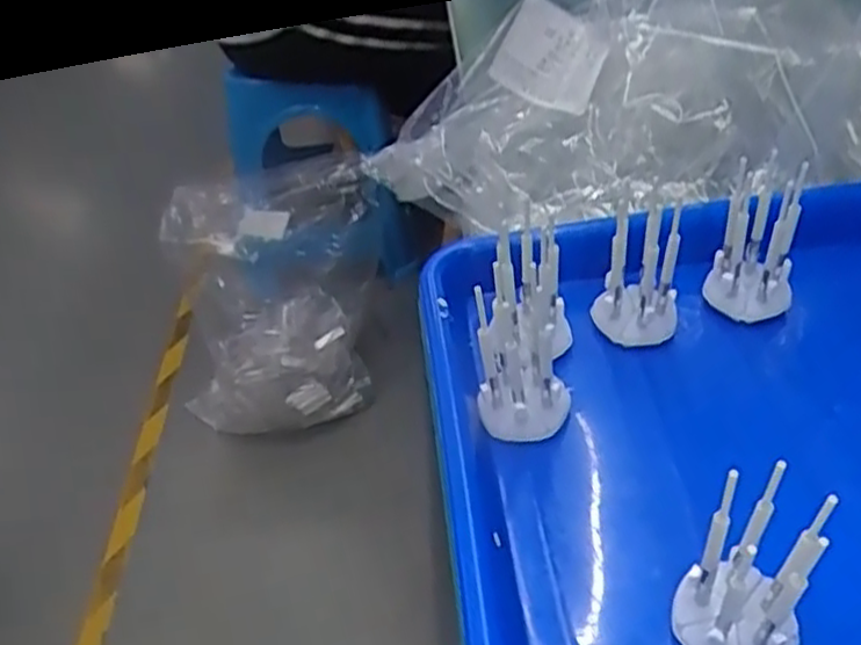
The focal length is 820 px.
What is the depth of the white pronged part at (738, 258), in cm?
37.7
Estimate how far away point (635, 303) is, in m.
0.360
